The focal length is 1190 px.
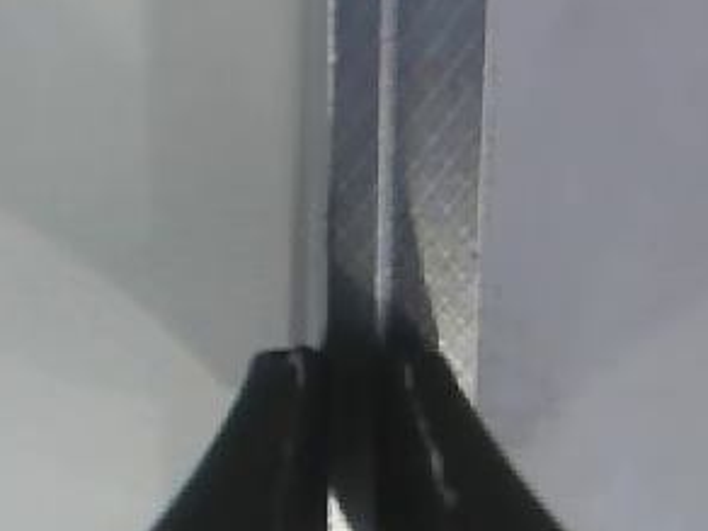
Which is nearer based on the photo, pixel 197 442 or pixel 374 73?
pixel 374 73

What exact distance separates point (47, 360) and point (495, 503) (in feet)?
0.170

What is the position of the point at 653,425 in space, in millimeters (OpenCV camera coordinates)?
(30, 16, 123)

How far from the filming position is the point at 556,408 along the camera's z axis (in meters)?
0.120

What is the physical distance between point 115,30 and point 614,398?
0.060 meters

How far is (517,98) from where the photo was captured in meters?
0.107

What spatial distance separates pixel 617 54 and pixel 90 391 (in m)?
0.062

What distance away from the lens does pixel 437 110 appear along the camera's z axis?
4.13 inches

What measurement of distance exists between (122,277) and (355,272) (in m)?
0.025

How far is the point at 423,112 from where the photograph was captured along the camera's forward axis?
4.12 inches

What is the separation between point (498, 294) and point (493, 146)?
0.049 ft

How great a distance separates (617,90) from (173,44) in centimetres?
4.2

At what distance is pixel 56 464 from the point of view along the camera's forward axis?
0.126 m

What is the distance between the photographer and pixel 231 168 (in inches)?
4.50

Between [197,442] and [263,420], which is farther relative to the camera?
[197,442]

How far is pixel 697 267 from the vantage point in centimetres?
11.8

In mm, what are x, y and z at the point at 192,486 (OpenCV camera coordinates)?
(-12, 16, 93)

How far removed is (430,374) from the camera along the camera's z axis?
0.366 feet

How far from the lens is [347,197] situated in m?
0.107

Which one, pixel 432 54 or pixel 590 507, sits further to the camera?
pixel 590 507

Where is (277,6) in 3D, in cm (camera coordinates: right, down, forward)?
(-0.7, -2.3, 10.3)
